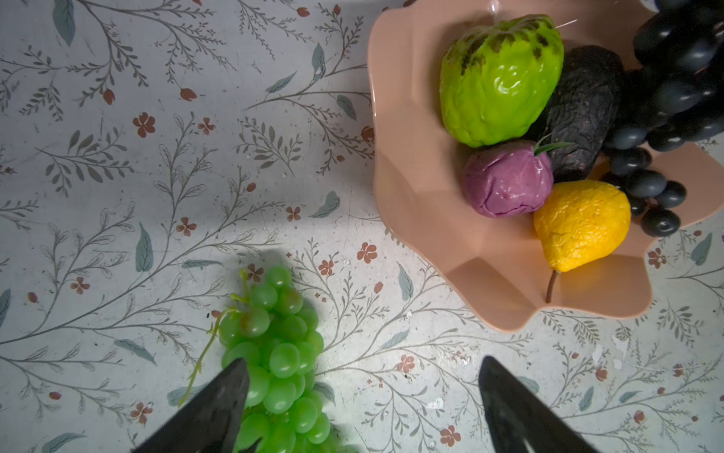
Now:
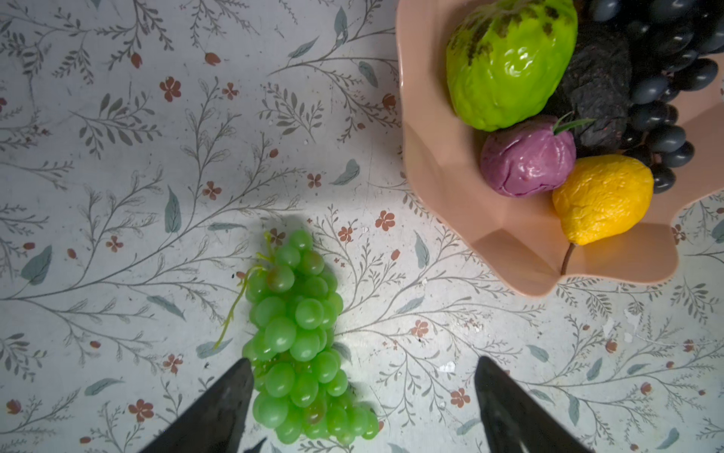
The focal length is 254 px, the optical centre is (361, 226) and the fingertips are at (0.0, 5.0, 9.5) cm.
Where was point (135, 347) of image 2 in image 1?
[99, 396]
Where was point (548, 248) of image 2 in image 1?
[528, 277]
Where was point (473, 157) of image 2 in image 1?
[452, 181]
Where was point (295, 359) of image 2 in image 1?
[269, 411]
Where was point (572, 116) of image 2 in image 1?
[551, 138]
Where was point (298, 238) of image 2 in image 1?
[276, 275]
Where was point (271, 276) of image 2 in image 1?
[245, 319]
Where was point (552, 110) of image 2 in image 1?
[534, 138]
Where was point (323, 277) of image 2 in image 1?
[301, 315]
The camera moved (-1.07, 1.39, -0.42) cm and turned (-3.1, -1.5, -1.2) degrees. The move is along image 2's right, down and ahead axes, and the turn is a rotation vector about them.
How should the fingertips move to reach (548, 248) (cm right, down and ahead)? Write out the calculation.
In image 1: (528, 277)
Lens distortion: small, but non-square pixels can throw off triangulation
Depth by eye ~ 18.7 cm
Right of the camera = (x - centre x) * depth / focal length = (548 - 361) * 18.7 / 254 = 13.8 cm
Down from the camera = (y - centre y) * depth / focal length = (248 - 226) * 18.7 / 254 = 1.6 cm
Offset = (right, down, depth) - fingertips = (13.8, 1.6, 18.7) - (0.0, 5.0, 9.5) = (13.8, -3.4, 9.2) cm
Between the fingers? no
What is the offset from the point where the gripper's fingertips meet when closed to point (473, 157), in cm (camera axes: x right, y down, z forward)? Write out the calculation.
In image 1: (452, 181)
Lens distortion: small
Without the rotation = (452, 181) rotated by (3.1, 1.5, 1.2) degrees = (462, 168)
Shift in x = 462 - 473 = -11 px
Pixels from centre = 462 - 361 = 101 px
Depth = (focal length * move right - pixels from centre * move ahead) / shift = (254 * (-1.07) - 101 * (-0.42)) / (-11) = (-271.78 - (-42.42)) / (-11) = -229.36 / (-11) = 20.9 cm
Right of the camera ~ 9.2 cm
Down from the camera ~ -5.3 cm
Offset = (right, down, depth) - fingertips = (9.2, -5.3, 20.9) - (0.0, 5.0, 9.5) = (9.2, -10.3, 11.4) cm
Between the fingers? no
